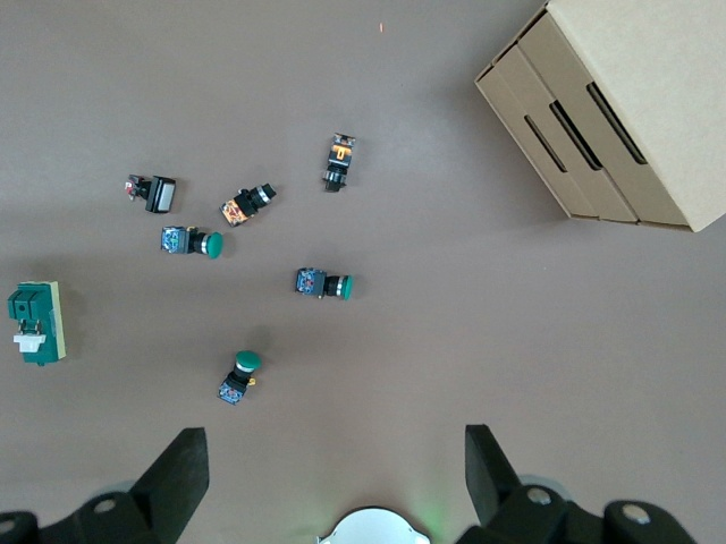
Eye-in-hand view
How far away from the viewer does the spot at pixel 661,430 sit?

69.9 cm

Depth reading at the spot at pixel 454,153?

62.1 cm

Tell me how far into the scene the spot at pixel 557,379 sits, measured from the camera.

68.3 cm

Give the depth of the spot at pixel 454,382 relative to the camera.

68.3 cm

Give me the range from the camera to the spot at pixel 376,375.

68.1 cm

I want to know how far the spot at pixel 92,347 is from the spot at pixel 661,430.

90.9 cm

